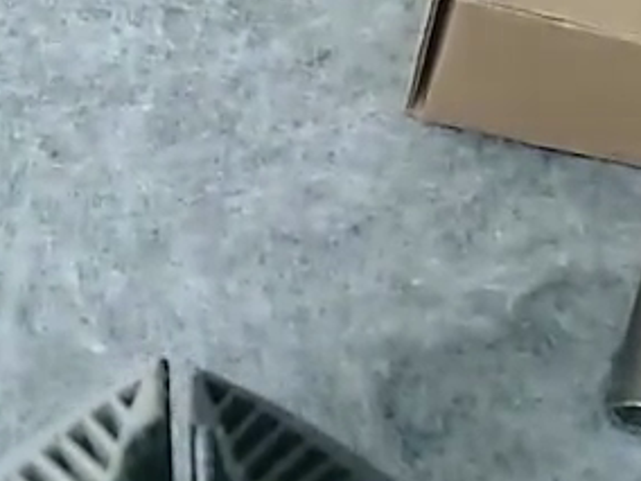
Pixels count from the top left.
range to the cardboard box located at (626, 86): 18.7 cm
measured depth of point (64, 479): 10.6 cm
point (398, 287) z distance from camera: 19.1 cm
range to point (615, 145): 20.1 cm
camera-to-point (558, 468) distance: 17.9 cm
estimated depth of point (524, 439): 18.1 cm
